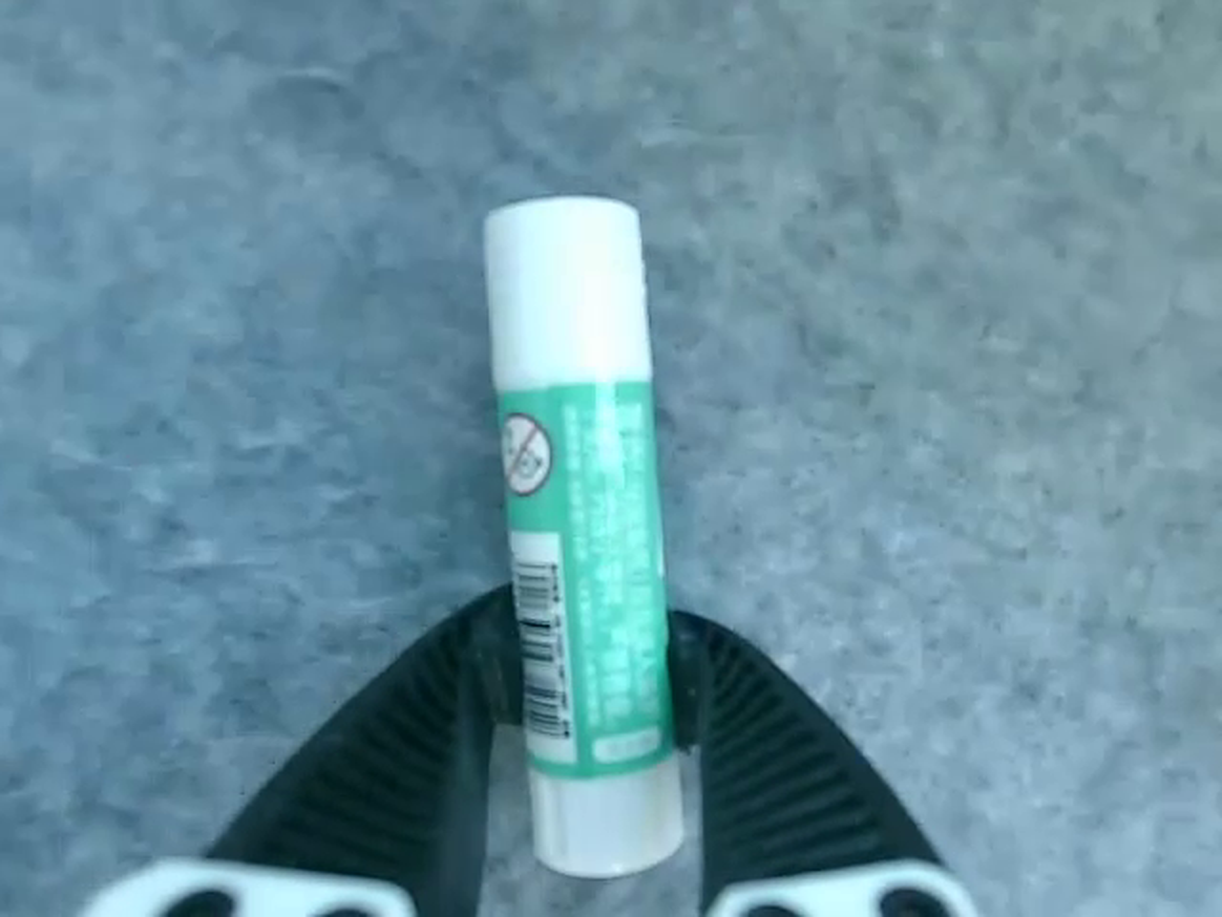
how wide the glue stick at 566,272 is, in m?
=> 0.019m wide.
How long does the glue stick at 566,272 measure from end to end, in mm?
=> I'd put the glue stick at 566,272 at 85mm.
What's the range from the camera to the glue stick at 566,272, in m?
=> I'd say 0.105m.
